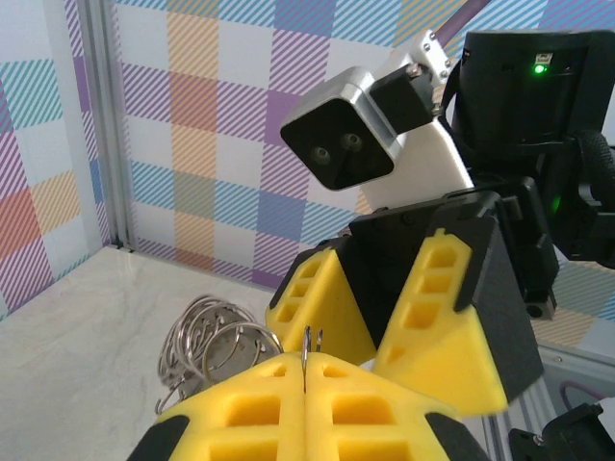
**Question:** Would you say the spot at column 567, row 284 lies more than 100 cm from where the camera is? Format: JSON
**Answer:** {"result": false}

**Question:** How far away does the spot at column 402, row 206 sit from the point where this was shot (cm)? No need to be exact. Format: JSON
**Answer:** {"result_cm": 17}

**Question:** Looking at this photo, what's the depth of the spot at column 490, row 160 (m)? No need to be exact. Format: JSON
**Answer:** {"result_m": 0.20}

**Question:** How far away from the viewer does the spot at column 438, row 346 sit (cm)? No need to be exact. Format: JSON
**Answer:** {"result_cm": 10}

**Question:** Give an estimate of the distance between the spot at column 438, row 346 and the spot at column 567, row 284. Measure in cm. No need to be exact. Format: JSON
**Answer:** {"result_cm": 65}

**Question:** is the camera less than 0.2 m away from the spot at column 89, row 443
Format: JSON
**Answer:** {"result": false}

